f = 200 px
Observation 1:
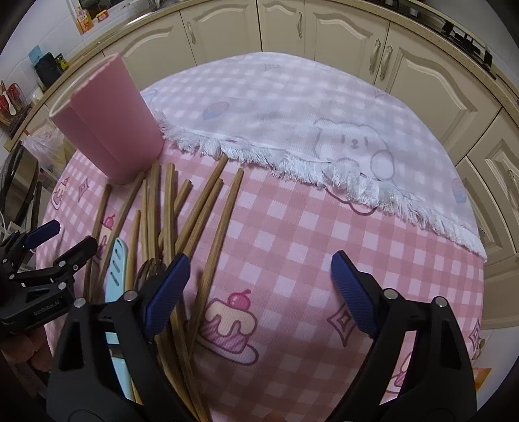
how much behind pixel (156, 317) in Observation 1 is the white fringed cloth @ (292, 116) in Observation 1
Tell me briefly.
Something like 114 mm.
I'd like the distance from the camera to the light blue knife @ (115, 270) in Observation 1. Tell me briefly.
128 mm from the camera.
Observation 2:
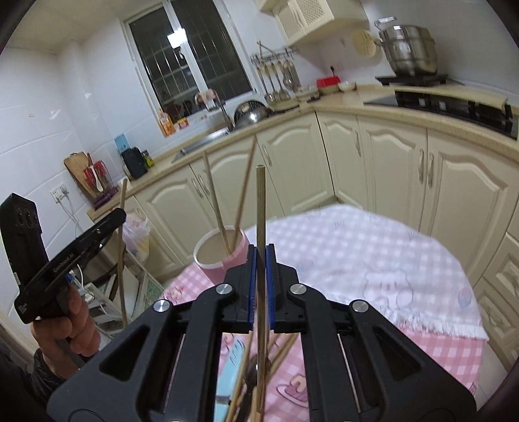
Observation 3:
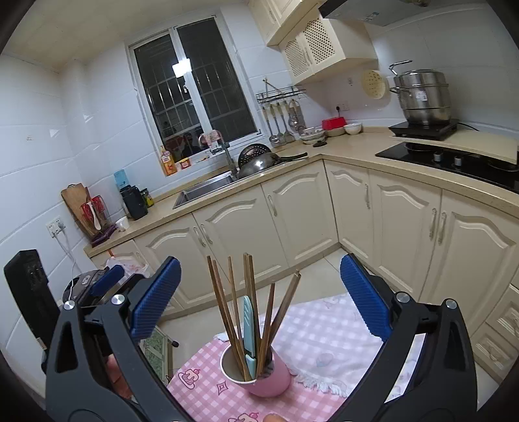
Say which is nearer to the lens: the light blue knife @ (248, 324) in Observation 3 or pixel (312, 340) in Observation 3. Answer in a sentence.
The light blue knife @ (248, 324) in Observation 3 is nearer the lens.
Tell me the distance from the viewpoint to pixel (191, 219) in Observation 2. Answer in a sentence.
Pixel (191, 219) in Observation 2 sits about 1266 mm away.
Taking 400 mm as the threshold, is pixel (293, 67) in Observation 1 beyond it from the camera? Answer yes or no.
no
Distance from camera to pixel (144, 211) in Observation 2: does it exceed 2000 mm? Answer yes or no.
no
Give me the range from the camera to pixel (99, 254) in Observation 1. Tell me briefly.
Looks like 140 mm.
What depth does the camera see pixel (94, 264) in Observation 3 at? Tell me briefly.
Approximately 972 mm.
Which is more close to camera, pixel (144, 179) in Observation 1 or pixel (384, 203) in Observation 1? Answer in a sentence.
I'd say pixel (384, 203) in Observation 1.
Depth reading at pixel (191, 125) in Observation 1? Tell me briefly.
188 mm from the camera.
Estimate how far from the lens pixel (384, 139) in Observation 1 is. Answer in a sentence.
Pixel (384, 139) in Observation 1 sits about 160 mm away.
